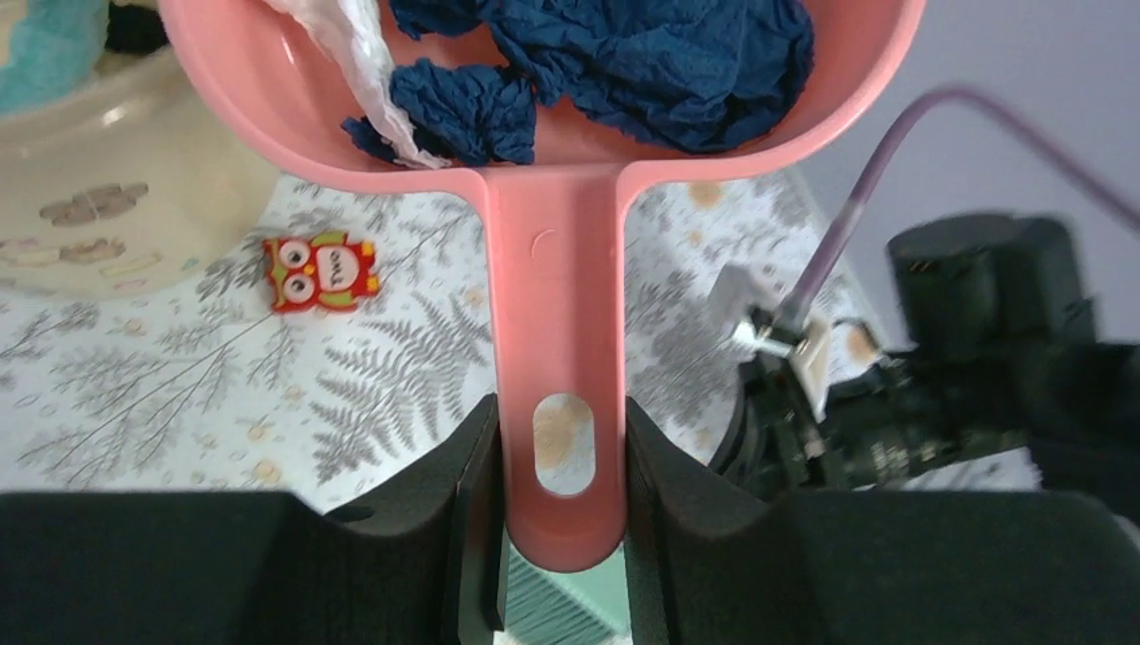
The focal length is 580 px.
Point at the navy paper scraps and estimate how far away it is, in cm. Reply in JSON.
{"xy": [647, 61], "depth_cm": 12.0}
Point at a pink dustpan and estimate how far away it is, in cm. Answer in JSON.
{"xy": [558, 297], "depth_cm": 11.4}
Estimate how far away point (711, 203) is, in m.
0.551
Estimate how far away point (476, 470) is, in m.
0.093
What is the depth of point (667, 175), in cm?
10.4
